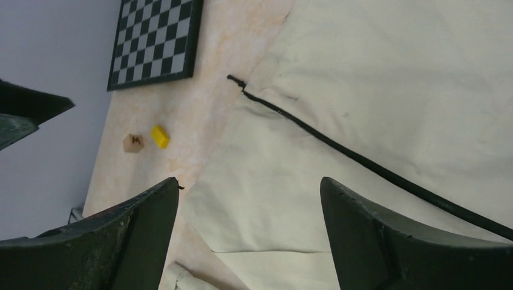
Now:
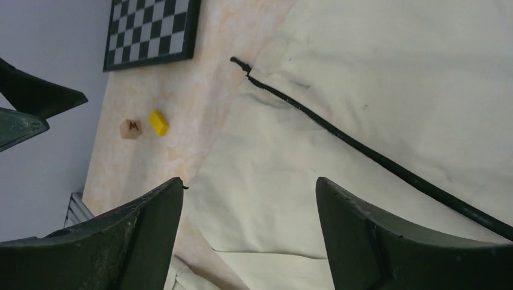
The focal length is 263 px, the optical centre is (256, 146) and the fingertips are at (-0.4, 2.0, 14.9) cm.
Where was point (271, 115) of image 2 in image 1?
[264, 125]
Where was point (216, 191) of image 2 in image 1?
[215, 196]
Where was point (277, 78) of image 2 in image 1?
[269, 92]
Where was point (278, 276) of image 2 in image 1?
[274, 272]
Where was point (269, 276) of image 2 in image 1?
[266, 273]
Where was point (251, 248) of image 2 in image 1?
[248, 248]
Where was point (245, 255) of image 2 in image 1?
[243, 254]
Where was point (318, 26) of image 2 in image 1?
[304, 47]
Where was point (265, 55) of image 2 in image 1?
[258, 72]
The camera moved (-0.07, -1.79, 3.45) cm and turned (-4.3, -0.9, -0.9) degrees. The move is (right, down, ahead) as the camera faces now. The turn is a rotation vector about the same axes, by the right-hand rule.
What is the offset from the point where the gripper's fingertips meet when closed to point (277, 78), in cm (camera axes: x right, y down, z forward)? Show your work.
Match in image 1: (269, 92)
Lens distortion: small
Without the rotation = (269, 92) rotated by (4.3, 0.9, 0.9) degrees = (274, 71)
Parallax in y = 71 - 78 = -7 px, too small to triangulate
Depth by eye ≈ 33.5 cm
Right of the camera ≈ 2.6 cm
Down from the camera ≈ -8.8 cm
From the fingertips = (right, down, depth) - fingertips = (2.6, -8.8, 33.5) - (-0.4, 2.0, 14.9) = (3.0, -10.8, 18.6) cm
Between the fingers? no
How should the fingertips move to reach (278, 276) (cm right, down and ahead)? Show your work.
Match in image 1: (274, 272)
Lens distortion: small
Without the rotation = (274, 272) rotated by (4.3, 0.9, 0.9) degrees = (276, 249)
Parallax in y = 249 - 276 = -27 px
Pixels from centre = 249 - 146 = 103 px
Depth = (focal length * move down - pixels from centre * move ahead) / parallax = (263 * (-1.79) - 103 * 3.45) / (-27) = (-470.77 - 355.35) / (-27) = -826.12 / (-27) = 30.6 cm
Right of the camera ≈ 2.6 cm
Down from the camera ≈ 15.3 cm
From the fingertips = (right, down, depth) - fingertips = (2.6, 15.3, 30.6) - (-0.4, 2.0, 14.9) = (3.0, 13.3, 15.7) cm
Between the fingers? no
